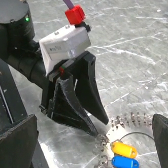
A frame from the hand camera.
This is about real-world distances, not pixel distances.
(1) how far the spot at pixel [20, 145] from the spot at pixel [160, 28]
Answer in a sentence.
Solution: The spot at pixel [160, 28] lies at a distance from the spot at pixel [20, 145] of about 49.7 centimetres.
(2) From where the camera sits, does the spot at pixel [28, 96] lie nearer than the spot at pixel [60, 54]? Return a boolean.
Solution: false
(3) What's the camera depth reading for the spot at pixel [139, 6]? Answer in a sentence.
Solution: The range from the camera to the spot at pixel [139, 6] is 57.6 centimetres.
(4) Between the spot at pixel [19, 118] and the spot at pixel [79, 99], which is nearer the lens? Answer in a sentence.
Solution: Depth-wise, of the spot at pixel [79, 99] and the spot at pixel [19, 118], the nearer is the spot at pixel [79, 99].
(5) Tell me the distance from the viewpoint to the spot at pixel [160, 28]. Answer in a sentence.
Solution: The range from the camera to the spot at pixel [160, 28] is 51.6 centimetres.
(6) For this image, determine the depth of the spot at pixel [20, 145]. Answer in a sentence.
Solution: The spot at pixel [20, 145] appears at a camera distance of 12.0 centimetres.
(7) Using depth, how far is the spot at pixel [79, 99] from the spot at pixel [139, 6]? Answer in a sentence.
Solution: Going straight from the spot at pixel [79, 99] to the spot at pixel [139, 6] covers 37.8 centimetres.
